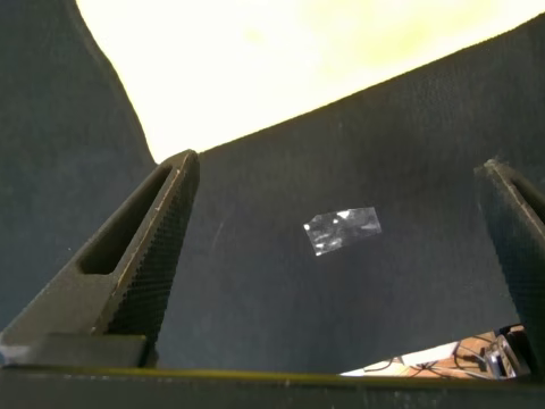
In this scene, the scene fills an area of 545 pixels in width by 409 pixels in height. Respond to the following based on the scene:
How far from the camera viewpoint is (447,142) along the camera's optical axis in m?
0.253

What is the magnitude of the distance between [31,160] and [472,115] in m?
0.361

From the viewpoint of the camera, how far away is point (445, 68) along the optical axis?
236 millimetres

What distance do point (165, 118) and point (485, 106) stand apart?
9.23 inches

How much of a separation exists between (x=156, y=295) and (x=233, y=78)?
207mm

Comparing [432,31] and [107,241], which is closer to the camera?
[107,241]

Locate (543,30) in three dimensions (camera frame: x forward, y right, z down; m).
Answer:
(0.215, 0.170, -0.110)

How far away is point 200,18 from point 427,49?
0.513 ft

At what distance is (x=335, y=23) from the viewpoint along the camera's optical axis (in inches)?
9.43

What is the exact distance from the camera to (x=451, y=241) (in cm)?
28.1

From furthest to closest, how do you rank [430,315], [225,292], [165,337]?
[165,337] → [225,292] → [430,315]

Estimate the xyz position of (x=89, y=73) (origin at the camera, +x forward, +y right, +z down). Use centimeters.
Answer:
(29.2, -14.0, -10.1)

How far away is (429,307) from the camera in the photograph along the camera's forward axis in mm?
308

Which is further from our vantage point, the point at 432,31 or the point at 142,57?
the point at 142,57

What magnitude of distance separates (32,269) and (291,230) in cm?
27.1

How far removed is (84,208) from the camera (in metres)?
0.343

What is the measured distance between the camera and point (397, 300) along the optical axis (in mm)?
312

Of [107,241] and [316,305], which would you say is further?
[316,305]

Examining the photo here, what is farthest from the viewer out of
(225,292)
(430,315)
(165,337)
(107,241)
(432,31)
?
(165,337)

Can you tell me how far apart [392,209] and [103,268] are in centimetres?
23.7

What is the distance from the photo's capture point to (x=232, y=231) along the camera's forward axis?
321 millimetres

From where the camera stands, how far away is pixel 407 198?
27.6 cm

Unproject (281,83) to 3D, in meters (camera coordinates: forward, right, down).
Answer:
(0.261, 0.007, -0.086)
